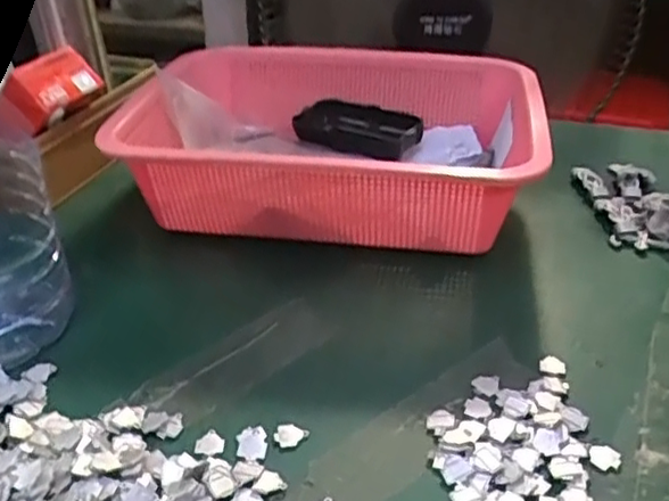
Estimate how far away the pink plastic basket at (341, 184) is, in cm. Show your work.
Edges: (97, 129), (551, 164)
Actual size ≈ 34.6 cm
Size in pixels = √((551 - 97)² + (164 - 129)²) = 455 px
Focal length ≈ 710 px
Depth = focal length · actual size / size in pixels = 710 · 34.6 / 455 = 54.0 cm
